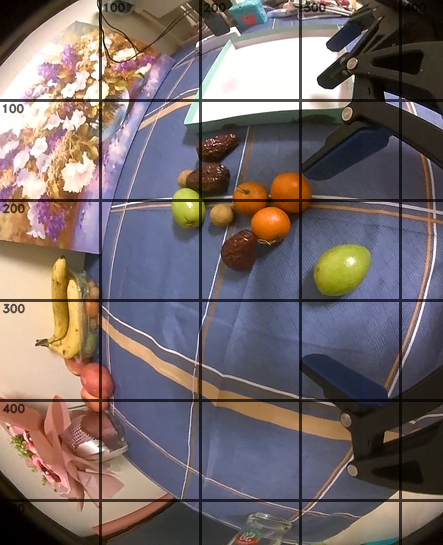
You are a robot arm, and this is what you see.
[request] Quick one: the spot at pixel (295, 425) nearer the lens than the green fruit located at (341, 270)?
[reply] No.
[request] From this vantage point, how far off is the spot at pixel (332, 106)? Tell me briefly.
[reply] Roughly 7.0 inches from the viewpoint.
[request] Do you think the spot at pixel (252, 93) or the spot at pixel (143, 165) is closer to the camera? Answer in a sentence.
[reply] The spot at pixel (252, 93) is closer to the camera.
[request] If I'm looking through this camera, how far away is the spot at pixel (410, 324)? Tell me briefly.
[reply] Roughly 5.4 inches.
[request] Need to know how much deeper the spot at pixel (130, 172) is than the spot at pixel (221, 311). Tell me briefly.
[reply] Looks like 4.5 inches.
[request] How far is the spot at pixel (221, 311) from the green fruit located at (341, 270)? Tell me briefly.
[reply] roughly 5.2 inches
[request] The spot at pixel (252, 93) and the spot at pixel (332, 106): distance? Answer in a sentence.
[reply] I get 4.9 inches.
